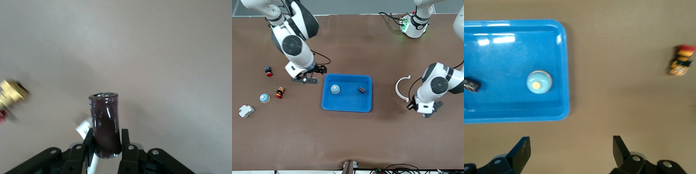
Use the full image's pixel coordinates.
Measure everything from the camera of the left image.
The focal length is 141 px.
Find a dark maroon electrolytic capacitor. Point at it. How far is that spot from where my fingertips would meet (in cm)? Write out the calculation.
Where the fingertips would meet: at (108, 141), depth ≈ 16.4 cm
Dark maroon electrolytic capacitor: at (105, 123), depth ≈ 13.1 cm
Forward = object depth − fingertip depth = 13.1 − 16.4 = -3.3 cm
Right of the fingertips ≈ 0.0 cm
Down from the fingertips ≈ -2.9 cm
Distance = √(forward² + right² + down²) = √((-3.3)² + 0.0² + (-2.9)²) = 4.4 cm
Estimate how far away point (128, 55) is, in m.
0.246
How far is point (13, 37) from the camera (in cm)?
25.3
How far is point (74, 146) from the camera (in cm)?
12.0
